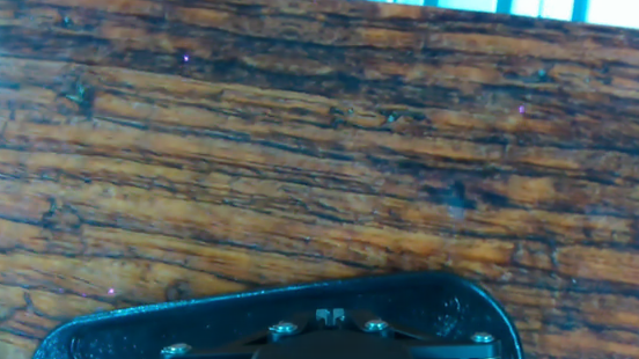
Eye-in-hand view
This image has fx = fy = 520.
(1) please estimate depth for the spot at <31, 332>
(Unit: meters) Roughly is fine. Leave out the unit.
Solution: 0.34
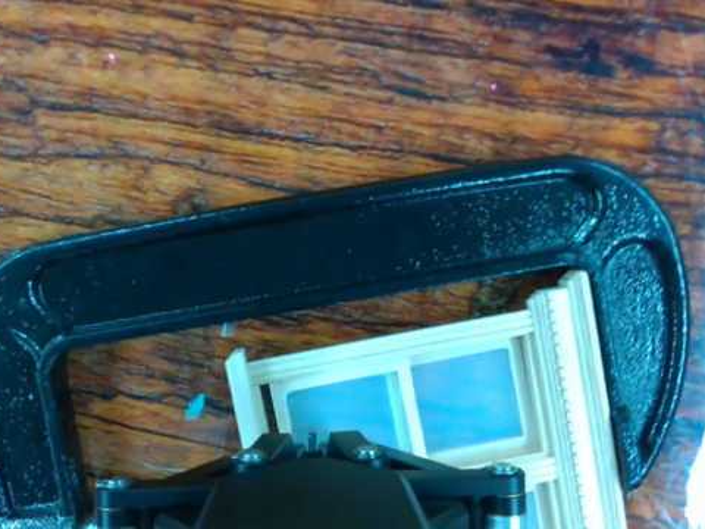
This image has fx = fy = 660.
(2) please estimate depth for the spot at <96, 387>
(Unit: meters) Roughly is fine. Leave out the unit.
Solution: 0.28
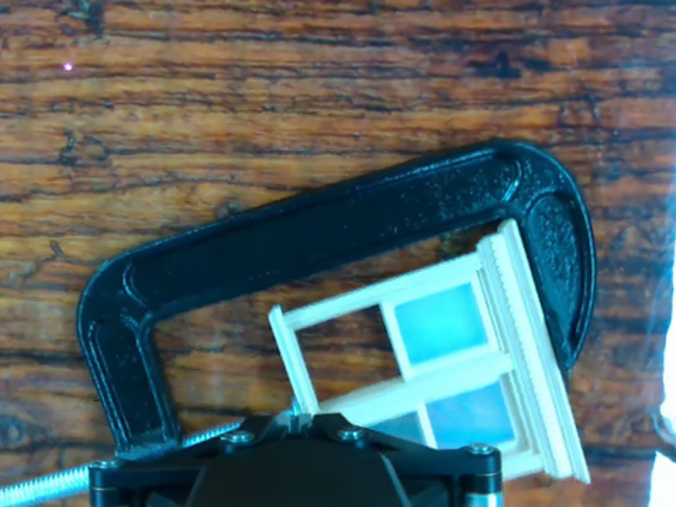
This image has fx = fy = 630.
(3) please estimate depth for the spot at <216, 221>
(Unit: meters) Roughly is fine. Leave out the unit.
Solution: 0.36
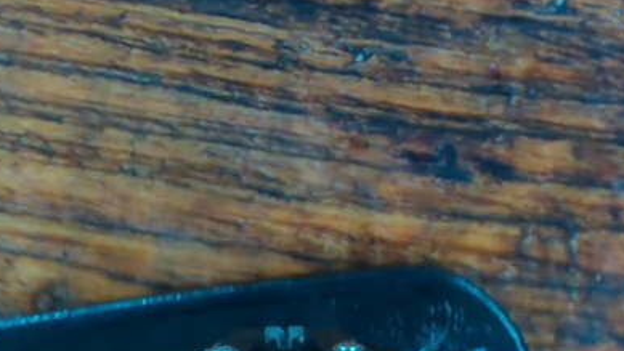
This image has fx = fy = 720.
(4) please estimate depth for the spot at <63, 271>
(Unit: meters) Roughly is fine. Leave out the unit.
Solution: 0.31
